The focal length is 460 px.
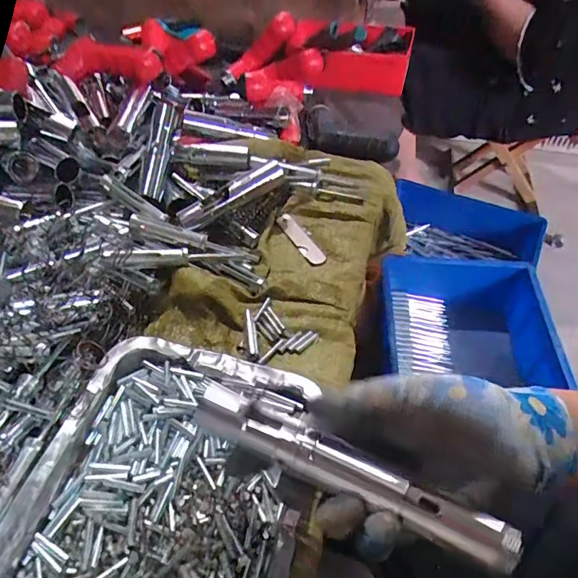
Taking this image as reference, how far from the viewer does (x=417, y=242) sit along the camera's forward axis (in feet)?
4.444

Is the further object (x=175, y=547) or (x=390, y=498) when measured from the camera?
(x=175, y=547)

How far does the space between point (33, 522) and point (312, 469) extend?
19.4 centimetres

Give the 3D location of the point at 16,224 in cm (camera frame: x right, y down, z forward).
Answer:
(-25.0, -5.9, 41.9)

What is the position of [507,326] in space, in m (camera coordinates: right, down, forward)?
(0.459, 0.079, 0.958)

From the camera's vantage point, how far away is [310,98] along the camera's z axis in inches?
26.24

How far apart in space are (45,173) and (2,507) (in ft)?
1.022

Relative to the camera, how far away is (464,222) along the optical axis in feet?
4.314

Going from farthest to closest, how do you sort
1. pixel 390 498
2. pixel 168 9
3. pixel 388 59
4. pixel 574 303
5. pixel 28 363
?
1. pixel 574 303
2. pixel 168 9
3. pixel 388 59
4. pixel 28 363
5. pixel 390 498

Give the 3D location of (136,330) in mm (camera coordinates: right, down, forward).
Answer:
(-142, 39, 427)

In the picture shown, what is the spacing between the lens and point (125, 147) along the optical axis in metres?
0.512

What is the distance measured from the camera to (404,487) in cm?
23.5

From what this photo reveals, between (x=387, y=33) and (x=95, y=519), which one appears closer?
(x=95, y=519)

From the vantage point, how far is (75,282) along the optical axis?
400mm

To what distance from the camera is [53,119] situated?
484 mm

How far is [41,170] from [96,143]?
0.077m

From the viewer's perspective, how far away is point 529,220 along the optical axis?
4.234ft

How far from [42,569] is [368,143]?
1.740 ft

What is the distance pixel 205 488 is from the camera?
0.319 meters

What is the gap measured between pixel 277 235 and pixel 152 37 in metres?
0.366

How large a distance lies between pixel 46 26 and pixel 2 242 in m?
0.568

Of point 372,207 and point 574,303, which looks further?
point 574,303

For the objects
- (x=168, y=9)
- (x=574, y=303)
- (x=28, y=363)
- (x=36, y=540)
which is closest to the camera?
(x=36, y=540)
